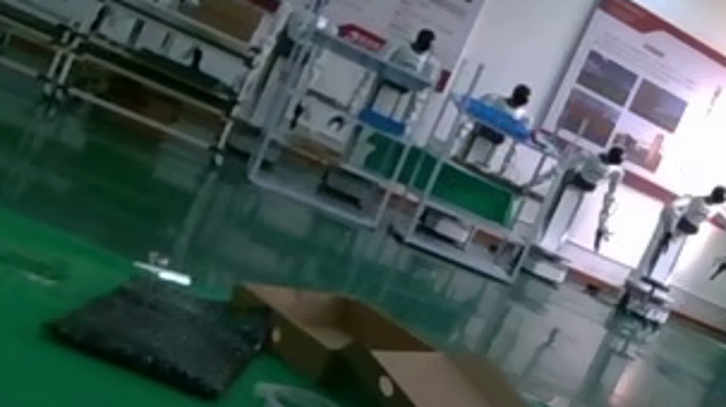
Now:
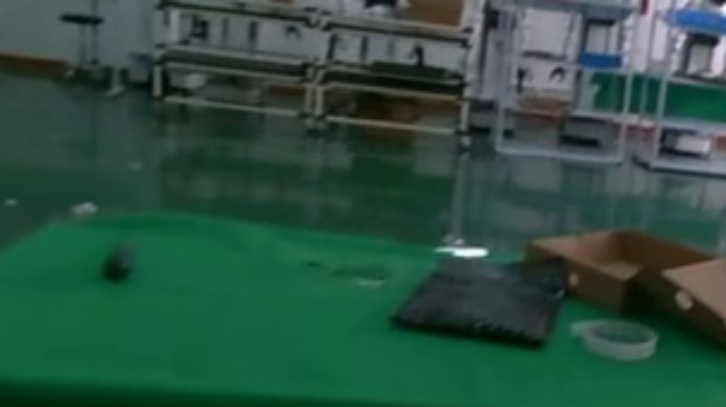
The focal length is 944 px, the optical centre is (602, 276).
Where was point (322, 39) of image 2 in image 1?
[91, 7]
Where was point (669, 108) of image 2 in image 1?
[438, 189]
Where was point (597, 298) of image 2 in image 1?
[296, 361]
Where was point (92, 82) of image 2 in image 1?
out of view
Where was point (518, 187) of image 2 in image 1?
[262, 223]
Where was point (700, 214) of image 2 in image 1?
[441, 300]
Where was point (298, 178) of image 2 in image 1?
[12, 142]
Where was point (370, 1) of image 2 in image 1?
out of view
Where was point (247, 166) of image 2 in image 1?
out of view
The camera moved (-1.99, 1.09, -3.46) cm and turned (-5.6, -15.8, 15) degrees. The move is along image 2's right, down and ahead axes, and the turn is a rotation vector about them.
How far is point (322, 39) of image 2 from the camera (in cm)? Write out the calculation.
Match in image 1: (91, 7)
Lens distortion: small
Corrected for the turn = (91, 7) rotated by (5.6, 15.8, -15) degrees = (323, 39)
Parallax in x = 323 − 322 = 1 px, too small to triangulate
Depth ≈ 677.3 cm
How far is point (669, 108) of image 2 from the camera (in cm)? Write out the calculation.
Match in image 1: (438, 189)
Lens distortion: small
Corrected for the turn = (438, 189) rotated by (5.6, 15.8, -15) degrees = (668, 109)
Parallax in x = 668 − 669 = -1 px, too small to triangulate
Depth ≈ 671.1 cm
